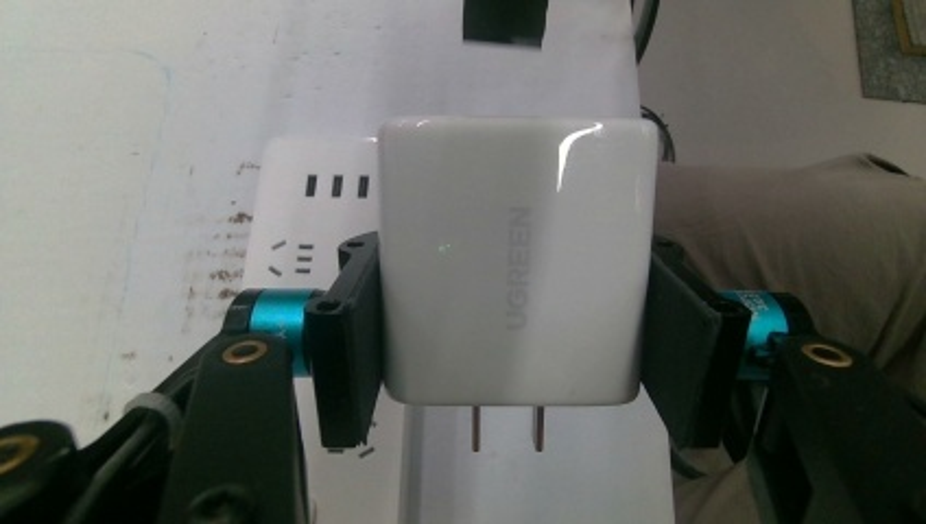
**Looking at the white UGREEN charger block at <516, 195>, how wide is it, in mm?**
around 50 millimetres

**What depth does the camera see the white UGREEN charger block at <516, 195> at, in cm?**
around 8.6 centimetres

